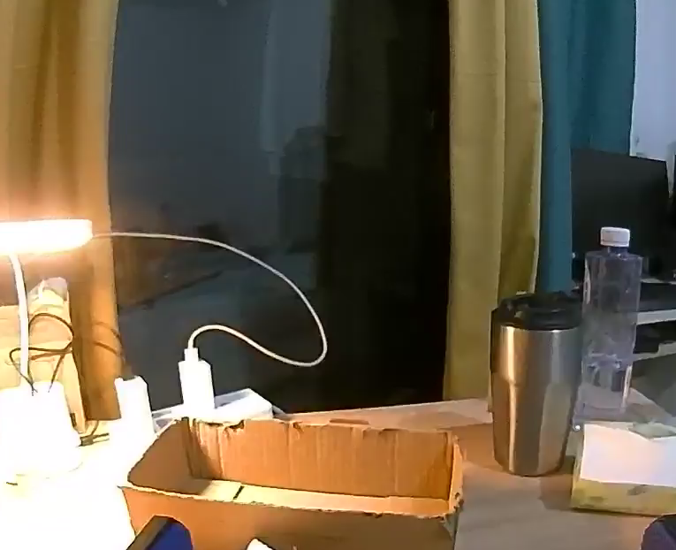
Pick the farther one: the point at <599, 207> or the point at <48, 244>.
point at <599, 207>
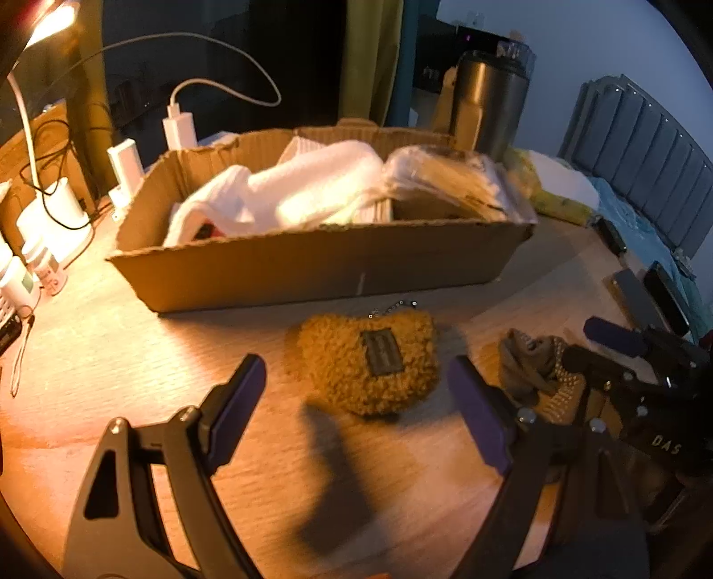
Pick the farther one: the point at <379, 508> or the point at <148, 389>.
point at <148, 389>
